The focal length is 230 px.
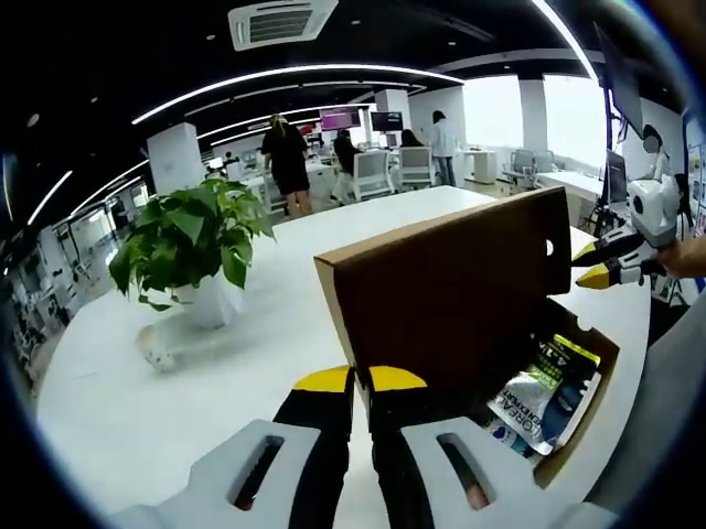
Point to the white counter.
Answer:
[166,386]

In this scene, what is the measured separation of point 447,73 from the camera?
395.9cm

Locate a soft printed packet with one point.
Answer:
(546,386)

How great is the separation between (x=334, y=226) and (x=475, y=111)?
5692mm

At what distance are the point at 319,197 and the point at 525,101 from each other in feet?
15.626

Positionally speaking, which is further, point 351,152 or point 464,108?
point 464,108

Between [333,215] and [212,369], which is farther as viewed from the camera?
[333,215]

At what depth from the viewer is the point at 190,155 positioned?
3563mm

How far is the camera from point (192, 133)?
144.30 inches

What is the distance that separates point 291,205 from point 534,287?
274.9 cm

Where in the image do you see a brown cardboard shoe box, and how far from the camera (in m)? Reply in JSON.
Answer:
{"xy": [485, 331], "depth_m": 0.194}

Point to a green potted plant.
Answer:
(188, 243)

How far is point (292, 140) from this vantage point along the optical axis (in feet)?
7.722

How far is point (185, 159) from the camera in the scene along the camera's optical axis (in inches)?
138.01

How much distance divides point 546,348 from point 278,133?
280.7 cm

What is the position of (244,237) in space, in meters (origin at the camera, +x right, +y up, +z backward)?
(-0.229, 0.050, -0.418)

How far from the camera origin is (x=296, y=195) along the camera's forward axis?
2.666 metres

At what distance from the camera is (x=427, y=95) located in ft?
17.233

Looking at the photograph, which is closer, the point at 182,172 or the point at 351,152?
the point at 351,152

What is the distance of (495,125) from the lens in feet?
13.109

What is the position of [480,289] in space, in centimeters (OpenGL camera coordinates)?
(10.0, -2.2, -17.7)
